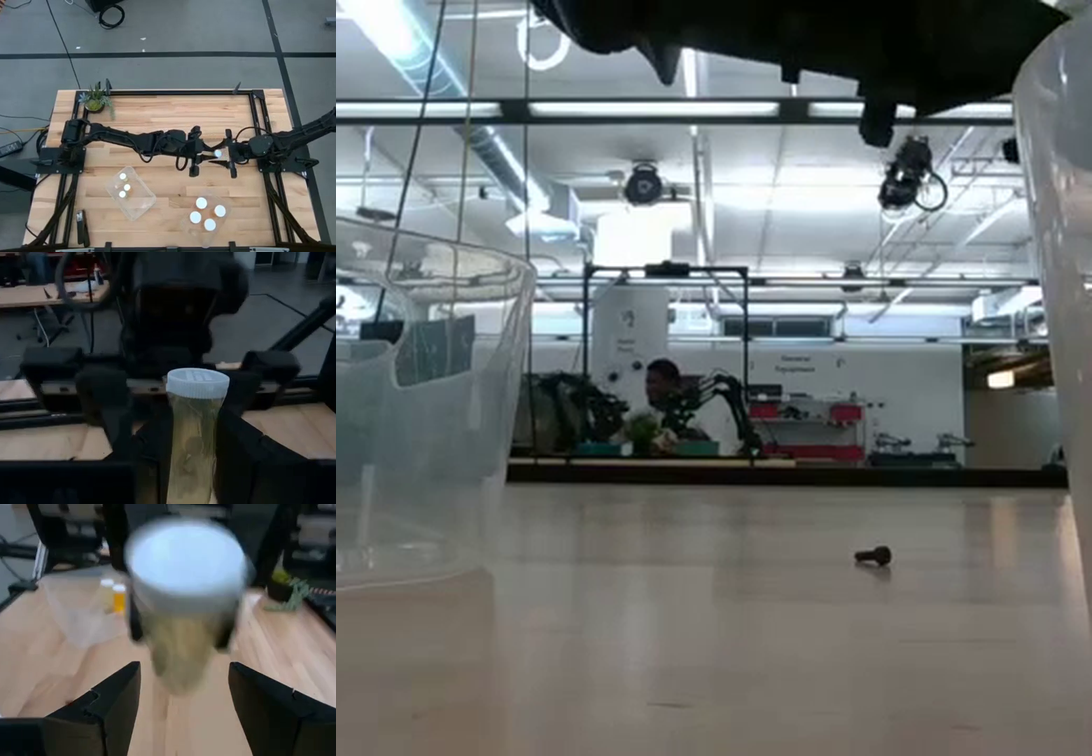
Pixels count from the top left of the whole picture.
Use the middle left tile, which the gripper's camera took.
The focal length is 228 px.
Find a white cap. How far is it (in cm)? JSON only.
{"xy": [197, 384], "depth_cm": 9.6}
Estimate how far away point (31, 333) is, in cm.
325.3
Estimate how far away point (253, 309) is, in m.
3.744
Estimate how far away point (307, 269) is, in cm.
537.8
